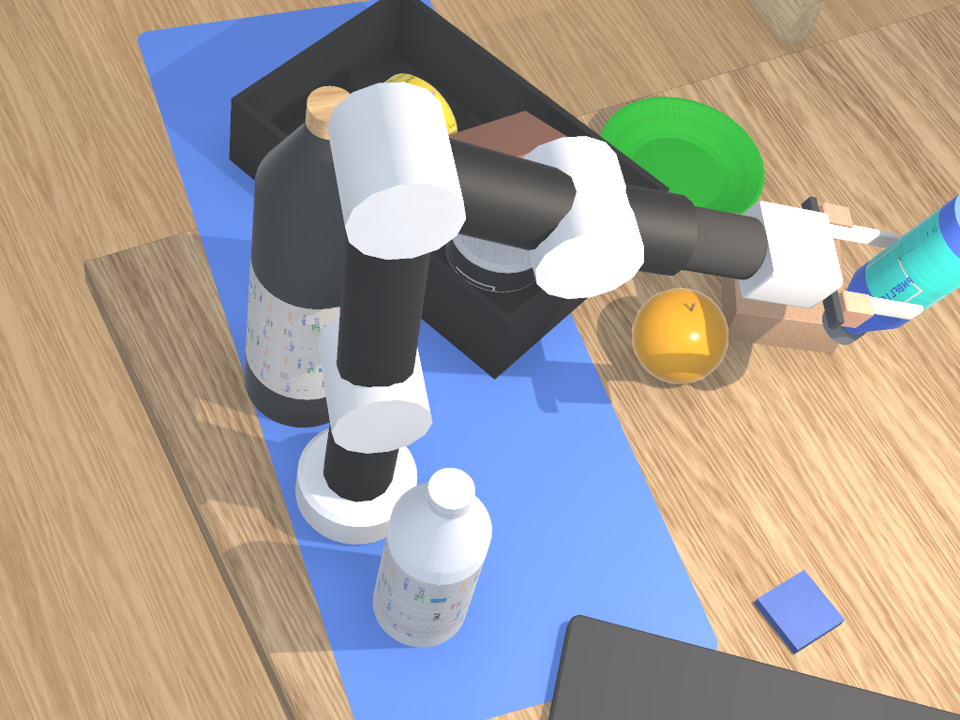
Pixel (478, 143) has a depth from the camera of 130 cm.
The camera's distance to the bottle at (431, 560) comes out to 104 cm.
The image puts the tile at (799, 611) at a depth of 119 cm.
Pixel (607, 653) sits 114 cm from the camera.
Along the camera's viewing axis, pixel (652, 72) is 248 cm out.
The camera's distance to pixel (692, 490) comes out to 124 cm.
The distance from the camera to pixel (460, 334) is 127 cm.
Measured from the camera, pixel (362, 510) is 115 cm away.
